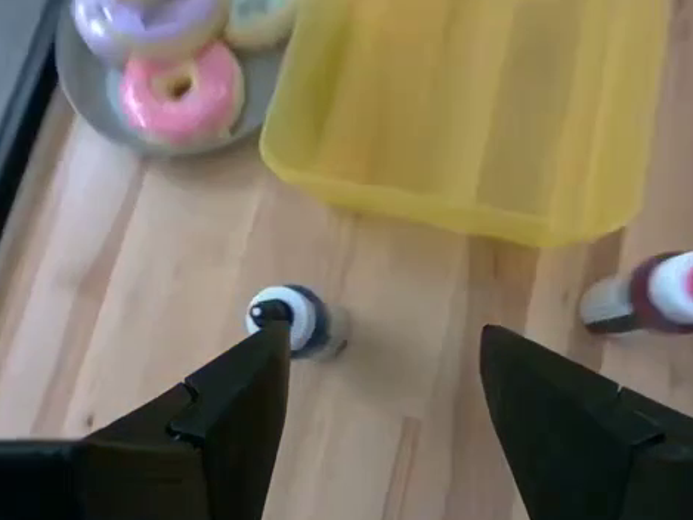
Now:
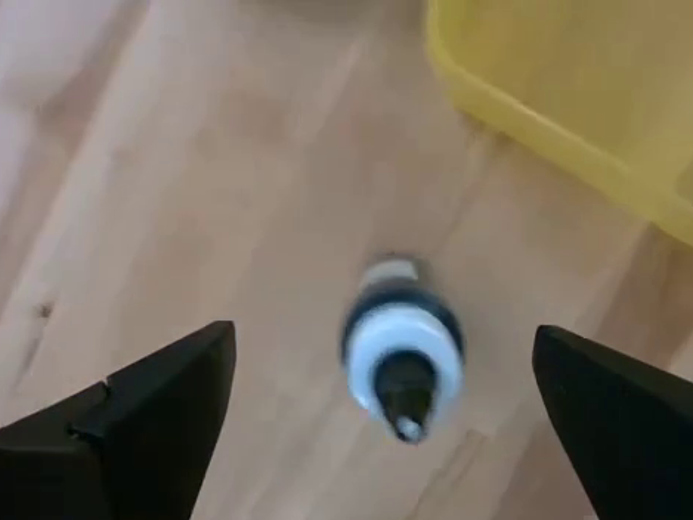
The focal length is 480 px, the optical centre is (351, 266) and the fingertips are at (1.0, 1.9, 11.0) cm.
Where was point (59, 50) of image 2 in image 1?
[88, 246]
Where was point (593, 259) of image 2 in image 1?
[442, 269]
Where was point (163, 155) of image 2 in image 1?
[156, 289]
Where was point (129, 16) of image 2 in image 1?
[125, 217]
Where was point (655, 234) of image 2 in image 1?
[476, 241]
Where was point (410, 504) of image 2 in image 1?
[384, 487]
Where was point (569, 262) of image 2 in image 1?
[428, 276]
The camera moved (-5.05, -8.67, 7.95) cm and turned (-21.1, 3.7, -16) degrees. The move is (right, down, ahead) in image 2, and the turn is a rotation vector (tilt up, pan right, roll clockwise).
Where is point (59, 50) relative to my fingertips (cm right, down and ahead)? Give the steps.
In image 1: (88, 246)
Lens distortion: small
With the camera's turn undone = (88, 246) rotated by (21.1, -3.7, 16) degrees = (56, -38)
Disparity in y = -38 - 50 = -88 px
Pixels from centre = -38 - 266 = -304 px
Depth = (focal length · move down - pixels from centre · move ahead) / disparity = (480 · (-8.67) - (-304) · 7.95) / (-88) = (-4161.6 - (-2416.8)) / (-88) = -1744.8 / (-88) = 19.8 cm
Right of the camera ≈ -12.2 cm
Down from the camera ≈ -9.0 cm
From the fingertips = (right, down, depth) - fingertips = (-12.2, -9.0, 19.8) - (1.0, 1.9, 11.0) = (-13.2, -10.9, 8.8) cm
Is that point where the fingertips would close? no
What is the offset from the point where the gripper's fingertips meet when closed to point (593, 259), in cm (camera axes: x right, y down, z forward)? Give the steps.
In image 1: (442, 269)
Lens distortion: small
With the camera's turn undone = (442, 269) rotated by (21.1, -3.7, 16) degrees = (436, 110)
Disparity in x = 436 - 593 = -157 px
Pixels from centre = 436 - 351 = 85 px
Depth = (focal length · move right - pixels from centre · move ahead) / disparity = (480 · (-5.05) - 85 · 7.95) / (-157) = (-2424 - 675.75) / (-157) = -3099.75 / (-157) = 19.7 cm
Right of the camera = (x - centre x) · depth / focal length = (593 - 351) · 19.7 / 480 = 9.9 cm
Down from the camera = (y - centre y) · depth / focal length = (259 - 266) · 19.7 / 480 = -0.3 cm
From the fingertips = (right, down, depth) - fingertips = (9.9, -0.3, 19.7) - (1.0, 1.9, 11.0) = (8.9, -2.2, 8.7) cm
Is that point where the fingertips would close? no
